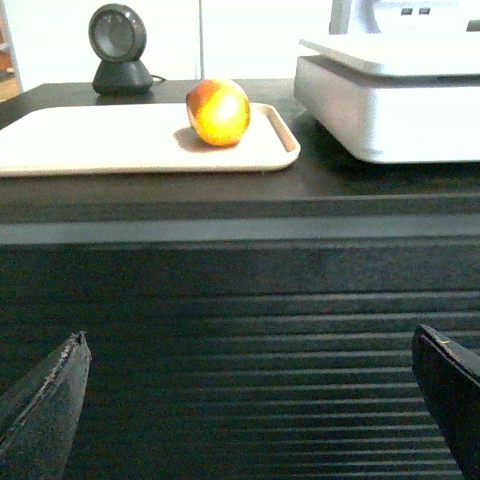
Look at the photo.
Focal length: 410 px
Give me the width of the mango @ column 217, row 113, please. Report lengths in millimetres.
approximately 60 mm
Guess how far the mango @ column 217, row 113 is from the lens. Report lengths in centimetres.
approximately 37.0 cm
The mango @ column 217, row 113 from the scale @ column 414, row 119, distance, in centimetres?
approximately 16.5 cm
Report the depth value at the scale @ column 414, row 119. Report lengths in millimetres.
approximately 290 mm
